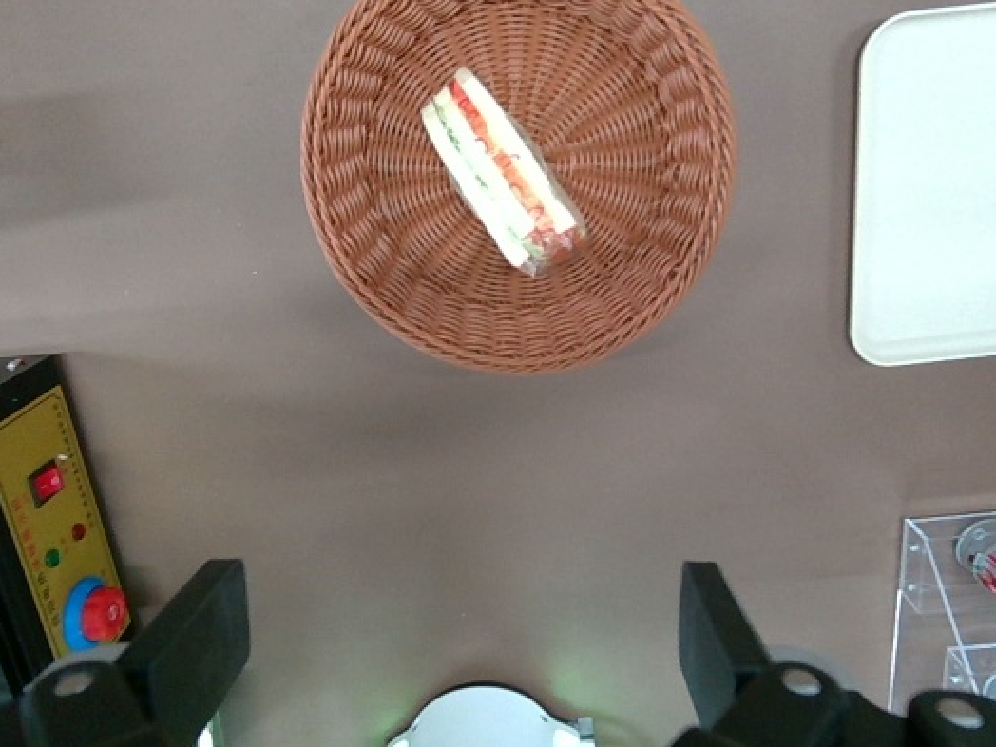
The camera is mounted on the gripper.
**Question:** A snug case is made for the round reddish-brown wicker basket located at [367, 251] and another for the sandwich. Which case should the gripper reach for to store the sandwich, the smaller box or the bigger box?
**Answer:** the smaller box

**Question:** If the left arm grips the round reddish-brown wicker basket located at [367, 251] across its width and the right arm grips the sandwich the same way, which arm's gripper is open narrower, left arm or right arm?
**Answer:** right arm

